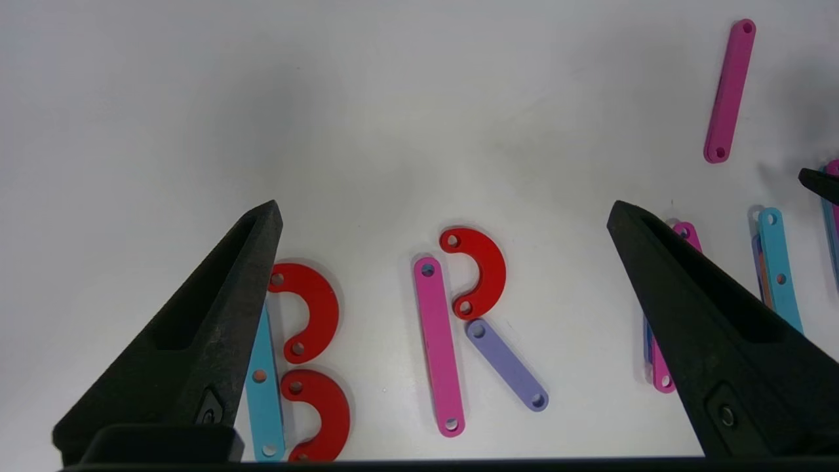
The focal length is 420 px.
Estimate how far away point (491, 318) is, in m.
0.321
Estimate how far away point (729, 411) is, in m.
0.078
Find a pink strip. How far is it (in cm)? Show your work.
Pixel: (432, 302)
Edge pixels: (426, 257), (453, 436)
Size in pixels = sqrt((453 - 426)**2 + (436 - 257)**2) = 181 px
True size ~ 13.3 cm
Distance from the camera = focal length * true size / size in pixels = 420 * 13.3 / 181 = 30.9 cm
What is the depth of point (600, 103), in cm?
34.2
